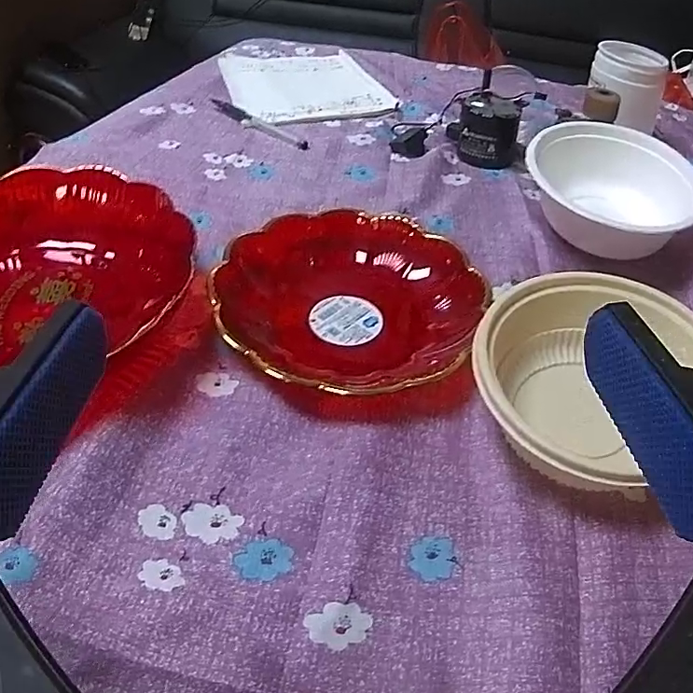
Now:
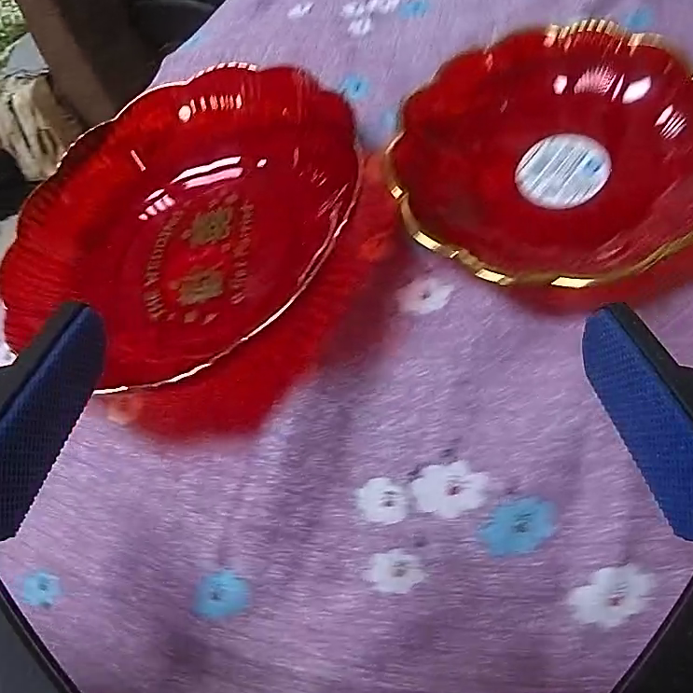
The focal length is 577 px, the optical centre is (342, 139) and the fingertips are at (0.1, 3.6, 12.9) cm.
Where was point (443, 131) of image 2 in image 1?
[260, 270]
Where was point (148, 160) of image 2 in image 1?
[18, 223]
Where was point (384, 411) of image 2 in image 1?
[170, 458]
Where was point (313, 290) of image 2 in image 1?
[131, 357]
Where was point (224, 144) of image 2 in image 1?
[83, 229]
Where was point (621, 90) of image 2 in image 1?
[408, 272]
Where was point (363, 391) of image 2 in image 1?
[156, 439]
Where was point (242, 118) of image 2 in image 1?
[104, 214]
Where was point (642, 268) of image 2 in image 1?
[390, 391]
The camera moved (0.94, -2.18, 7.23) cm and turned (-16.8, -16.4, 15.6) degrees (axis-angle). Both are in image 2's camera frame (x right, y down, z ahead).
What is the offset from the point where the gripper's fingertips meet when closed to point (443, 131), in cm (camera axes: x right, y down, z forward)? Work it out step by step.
Same point in image 1: (260, 270)
Lens distortion: too large to triangulate
Estimated depth ≈ 27.8 cm
Right of the camera = (x - centre x) * depth / focal length = (443 - 342) * 27.8 / 577 = 4.9 cm
Down from the camera = (y - centre y) * depth / focal length = (131 - 139) * 27.8 / 577 = -0.4 cm
Offset = (right, down, depth) - fingertips = (4.9, -0.4, 27.8) - (0.1, 3.6, 12.9) = (4.8, -4.0, 14.9) cm
Would the fingertips close on that exact spot? no
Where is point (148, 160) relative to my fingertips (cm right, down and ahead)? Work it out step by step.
Same point in image 1: (18, 223)
Lens distortion: too large to triangulate
Estimated depth ≈ 32.9 cm
Right of the camera ≈ -11.5 cm
Down from the camera ≈ 1.2 cm
Offset = (right, down, depth) - fingertips = (-11.5, 1.2, 32.9) - (0.1, 3.6, 12.9) = (-11.6, -2.4, 20.0) cm
Would the fingertips close on that exact spot? no
